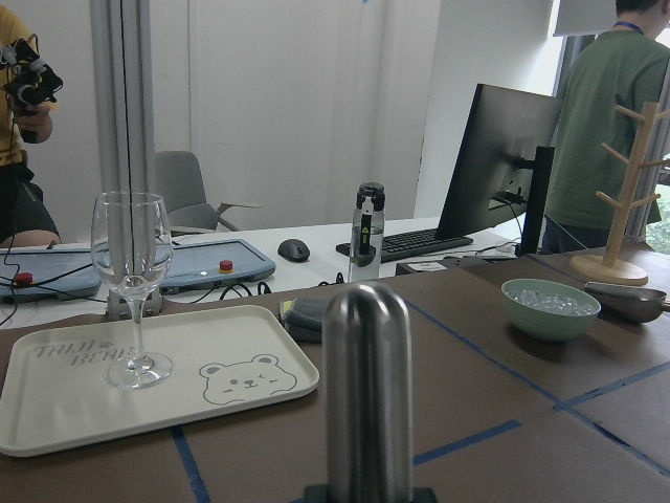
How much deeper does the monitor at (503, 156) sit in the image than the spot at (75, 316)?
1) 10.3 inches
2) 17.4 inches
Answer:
2)
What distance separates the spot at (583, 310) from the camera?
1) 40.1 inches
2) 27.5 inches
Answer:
2)
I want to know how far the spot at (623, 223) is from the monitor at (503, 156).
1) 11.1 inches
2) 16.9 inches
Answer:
1)
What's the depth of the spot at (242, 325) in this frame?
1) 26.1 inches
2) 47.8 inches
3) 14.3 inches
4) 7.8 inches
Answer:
1)
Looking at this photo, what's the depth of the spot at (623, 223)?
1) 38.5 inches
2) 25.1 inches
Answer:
1)
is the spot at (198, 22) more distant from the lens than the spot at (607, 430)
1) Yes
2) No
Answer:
1)
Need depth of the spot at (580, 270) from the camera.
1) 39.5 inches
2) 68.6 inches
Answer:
1)
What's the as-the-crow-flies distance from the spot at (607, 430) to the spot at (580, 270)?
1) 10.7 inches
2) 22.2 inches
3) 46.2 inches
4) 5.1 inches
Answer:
2)
